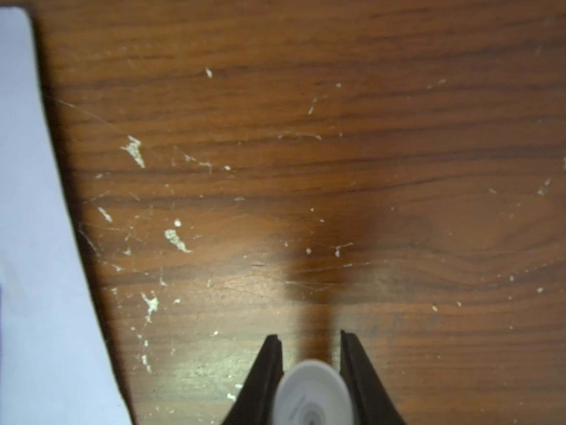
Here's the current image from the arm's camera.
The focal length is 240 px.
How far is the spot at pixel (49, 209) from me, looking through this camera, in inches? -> roughly 4.7 in
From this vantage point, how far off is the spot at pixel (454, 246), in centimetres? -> roughly 10.0 cm
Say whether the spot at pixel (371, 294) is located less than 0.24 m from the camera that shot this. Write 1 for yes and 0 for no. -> 1
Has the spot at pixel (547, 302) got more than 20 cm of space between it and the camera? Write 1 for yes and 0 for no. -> 0
